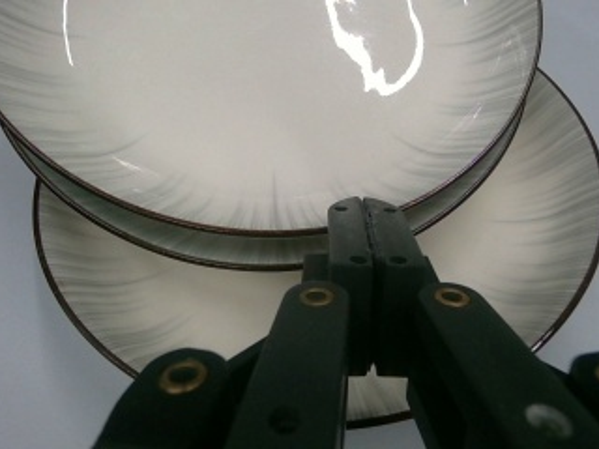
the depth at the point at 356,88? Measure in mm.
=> 175 mm
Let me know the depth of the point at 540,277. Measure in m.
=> 0.116 m
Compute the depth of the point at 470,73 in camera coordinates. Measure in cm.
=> 15.9 cm
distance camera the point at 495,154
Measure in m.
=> 0.138 m
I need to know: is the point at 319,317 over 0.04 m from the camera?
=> Yep
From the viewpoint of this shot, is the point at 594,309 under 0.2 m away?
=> Yep
